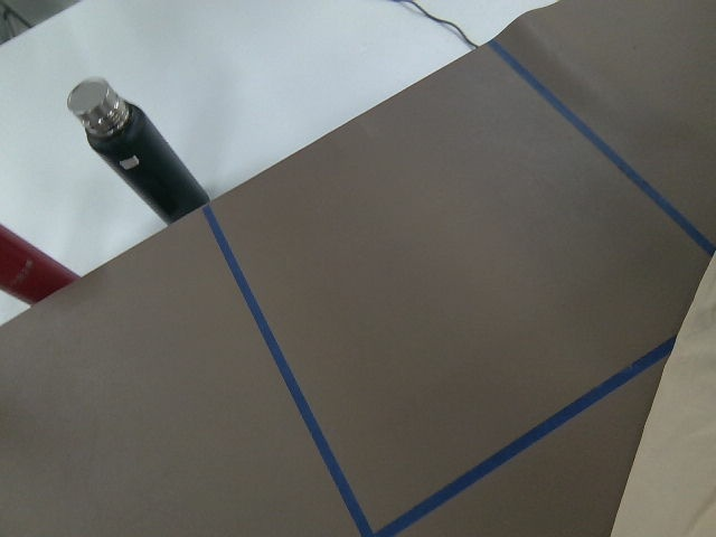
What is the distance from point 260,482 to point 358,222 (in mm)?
280

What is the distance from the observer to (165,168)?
0.63 metres

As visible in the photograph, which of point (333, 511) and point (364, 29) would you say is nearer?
point (333, 511)

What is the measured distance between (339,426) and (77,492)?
26.3cm

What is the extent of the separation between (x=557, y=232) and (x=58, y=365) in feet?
1.79

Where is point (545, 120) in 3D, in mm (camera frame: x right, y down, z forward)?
(209, -169, 582)

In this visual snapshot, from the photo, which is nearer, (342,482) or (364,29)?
(342,482)

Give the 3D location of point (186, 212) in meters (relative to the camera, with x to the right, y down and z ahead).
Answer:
(-0.229, -0.079, 0.691)

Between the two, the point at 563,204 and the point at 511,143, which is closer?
the point at 563,204

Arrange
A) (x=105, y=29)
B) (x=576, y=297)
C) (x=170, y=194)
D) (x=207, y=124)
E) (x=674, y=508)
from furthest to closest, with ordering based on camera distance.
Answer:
(x=105, y=29)
(x=207, y=124)
(x=170, y=194)
(x=576, y=297)
(x=674, y=508)

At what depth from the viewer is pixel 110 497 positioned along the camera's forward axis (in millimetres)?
492

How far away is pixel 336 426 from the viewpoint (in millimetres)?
482

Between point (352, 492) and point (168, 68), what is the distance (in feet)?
2.50

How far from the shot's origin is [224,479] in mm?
480

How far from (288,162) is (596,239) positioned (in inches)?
13.85

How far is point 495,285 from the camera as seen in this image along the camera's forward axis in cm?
51.1

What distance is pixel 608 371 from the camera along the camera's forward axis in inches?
18.05

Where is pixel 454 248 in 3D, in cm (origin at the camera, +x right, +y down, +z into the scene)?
(9.9, -2.3, 53.6)

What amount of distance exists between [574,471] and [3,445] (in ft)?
1.82

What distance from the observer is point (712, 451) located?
16.36 inches

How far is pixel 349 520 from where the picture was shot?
446 millimetres

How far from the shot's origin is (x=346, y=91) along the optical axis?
0.79m

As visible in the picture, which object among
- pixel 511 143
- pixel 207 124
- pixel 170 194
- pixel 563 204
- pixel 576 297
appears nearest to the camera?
pixel 576 297
